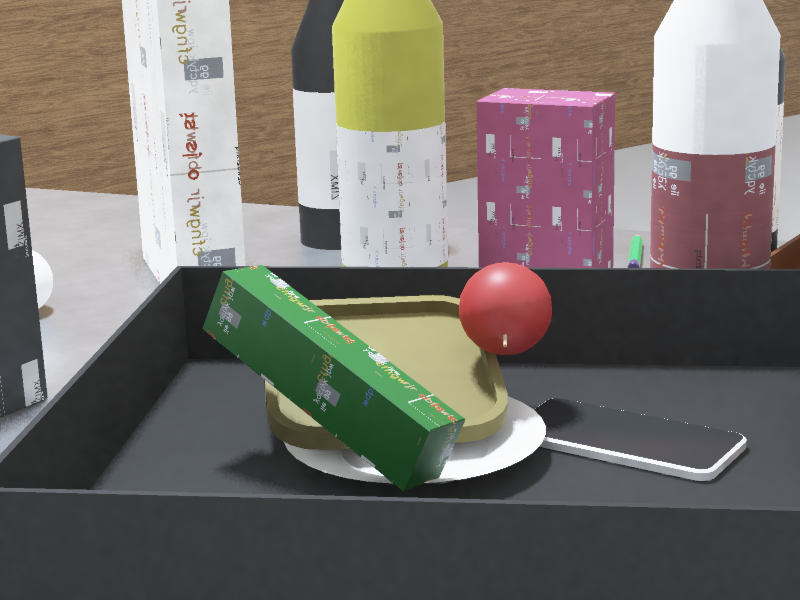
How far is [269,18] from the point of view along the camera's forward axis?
398.0 cm

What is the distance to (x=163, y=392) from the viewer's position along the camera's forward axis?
1.077 m

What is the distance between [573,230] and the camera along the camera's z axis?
1.247 metres

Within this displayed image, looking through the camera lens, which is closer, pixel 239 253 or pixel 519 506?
pixel 519 506

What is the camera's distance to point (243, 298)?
3.005 ft

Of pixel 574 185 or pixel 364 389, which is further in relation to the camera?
pixel 574 185

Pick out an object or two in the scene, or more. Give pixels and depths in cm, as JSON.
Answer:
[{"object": "phone", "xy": [638, 440], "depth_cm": 94.7}, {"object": "box", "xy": [546, 178], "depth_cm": 124.4}]

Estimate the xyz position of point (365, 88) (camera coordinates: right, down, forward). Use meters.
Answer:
(-0.027, -0.164, 1.175)

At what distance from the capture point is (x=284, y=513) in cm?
73.1

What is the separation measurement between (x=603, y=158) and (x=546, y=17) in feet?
11.059

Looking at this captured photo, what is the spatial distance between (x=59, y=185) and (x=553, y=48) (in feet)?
5.319

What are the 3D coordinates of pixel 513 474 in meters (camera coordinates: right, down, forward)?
(0.069, 0.106, 0.923)

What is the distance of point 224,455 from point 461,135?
354.1 cm

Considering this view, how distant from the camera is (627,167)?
4578 millimetres

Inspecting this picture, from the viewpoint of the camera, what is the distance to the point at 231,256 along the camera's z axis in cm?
125.0

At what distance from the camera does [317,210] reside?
143.3 cm

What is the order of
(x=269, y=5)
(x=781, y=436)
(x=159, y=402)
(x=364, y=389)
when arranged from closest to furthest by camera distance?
(x=364, y=389)
(x=781, y=436)
(x=159, y=402)
(x=269, y=5)

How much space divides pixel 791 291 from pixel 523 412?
0.761 ft
